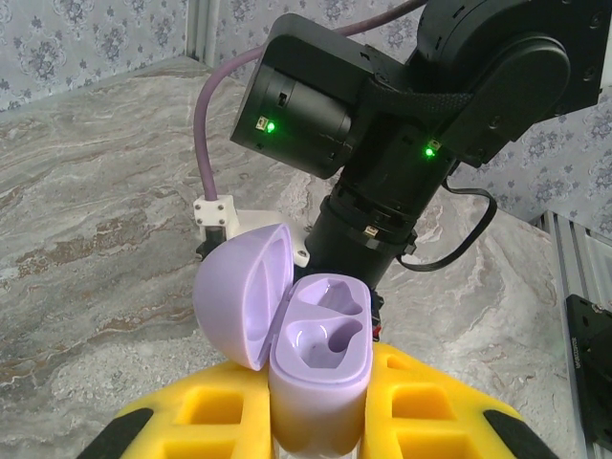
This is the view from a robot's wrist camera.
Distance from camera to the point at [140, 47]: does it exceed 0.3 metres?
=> yes
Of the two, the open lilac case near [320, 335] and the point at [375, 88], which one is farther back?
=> I think the point at [375, 88].
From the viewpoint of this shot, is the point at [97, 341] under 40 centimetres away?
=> yes
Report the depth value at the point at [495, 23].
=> Depth: 15.1 centimetres.
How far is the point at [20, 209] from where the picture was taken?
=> About 35.8 centimetres.
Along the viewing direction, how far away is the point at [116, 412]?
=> The camera is 26.1 centimetres from the point at [116, 412].
